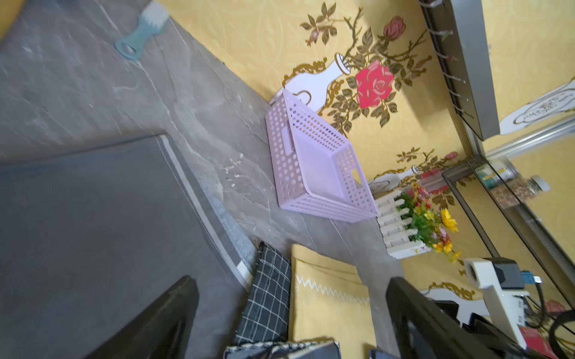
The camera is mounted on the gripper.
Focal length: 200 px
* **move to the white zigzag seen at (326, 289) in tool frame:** 6.6 cm right, 24.0 cm down, 16.6 cm forward
